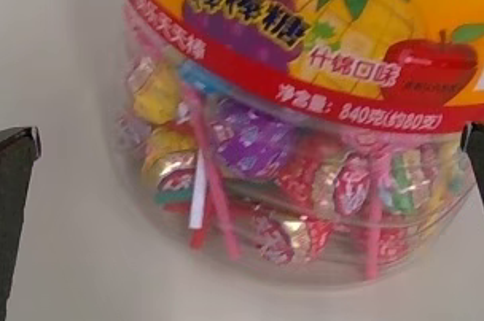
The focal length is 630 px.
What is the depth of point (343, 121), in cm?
13.3
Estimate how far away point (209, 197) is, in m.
0.172
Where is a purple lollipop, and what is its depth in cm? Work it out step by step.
Location: (252, 139)
Opposite edges: (211, 128), (287, 161)
Size in pixels = √((287 - 211)² + (161 - 128)²) = 83 px
Actual size ≈ 2.0 cm
Distance from the camera = focal length · actual size / size in pixels = 630 · 2.0 / 83 = 15.2 cm
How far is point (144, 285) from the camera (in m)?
0.177
